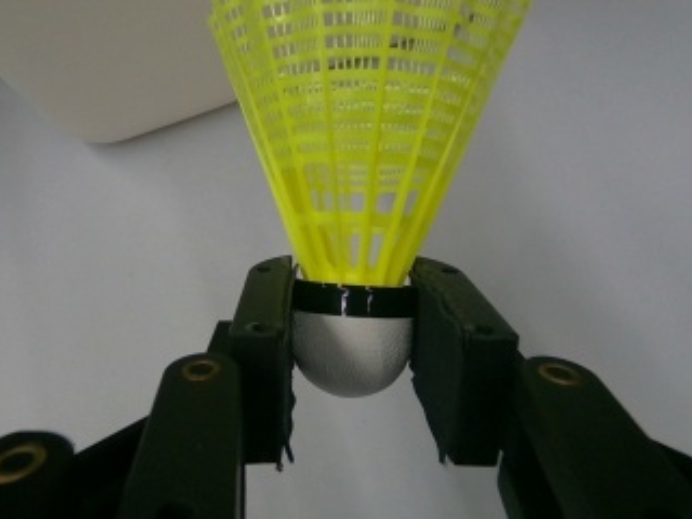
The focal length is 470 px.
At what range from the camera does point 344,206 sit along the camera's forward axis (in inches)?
2.92

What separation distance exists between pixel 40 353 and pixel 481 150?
216 millimetres

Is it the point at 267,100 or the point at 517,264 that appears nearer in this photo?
the point at 267,100

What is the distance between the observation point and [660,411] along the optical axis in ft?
0.592

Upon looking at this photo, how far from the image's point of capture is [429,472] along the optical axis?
0.173 metres

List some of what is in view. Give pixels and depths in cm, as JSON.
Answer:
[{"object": "yellow plastic shuttlecock", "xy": [366, 141], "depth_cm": 7.0}, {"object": "bin", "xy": [78, 65], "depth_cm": 17.0}]

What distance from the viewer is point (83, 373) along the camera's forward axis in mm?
188

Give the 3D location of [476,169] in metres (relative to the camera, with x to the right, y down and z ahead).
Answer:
(0.059, -0.041, 0.219)

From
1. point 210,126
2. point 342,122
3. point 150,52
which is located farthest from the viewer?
point 210,126

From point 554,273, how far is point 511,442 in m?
0.146

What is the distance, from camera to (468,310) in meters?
0.075

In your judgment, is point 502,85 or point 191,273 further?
point 502,85

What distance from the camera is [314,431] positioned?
179 mm

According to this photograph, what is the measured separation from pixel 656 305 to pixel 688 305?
0.039ft

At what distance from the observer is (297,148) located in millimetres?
71

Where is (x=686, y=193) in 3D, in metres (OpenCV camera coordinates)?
(0.144, -0.028, 0.212)

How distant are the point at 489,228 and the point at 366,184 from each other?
0.148 metres

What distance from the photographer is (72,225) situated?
8.38 inches
